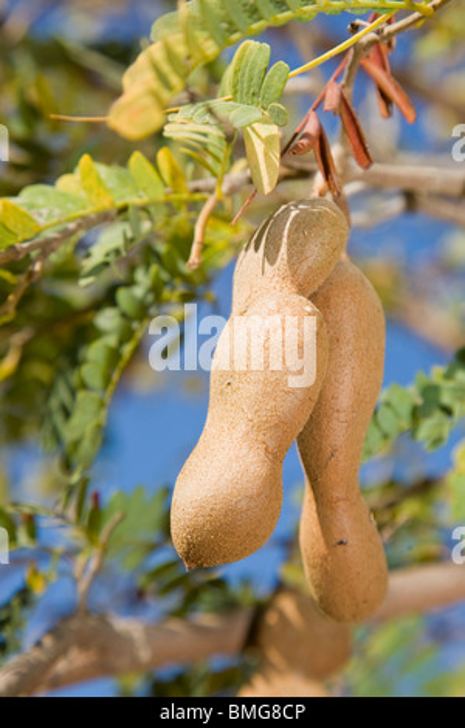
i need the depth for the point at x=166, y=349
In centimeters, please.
42.4

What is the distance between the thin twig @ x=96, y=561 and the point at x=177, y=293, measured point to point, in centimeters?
9.5

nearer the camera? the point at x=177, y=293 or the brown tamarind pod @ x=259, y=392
brown tamarind pod @ x=259, y=392

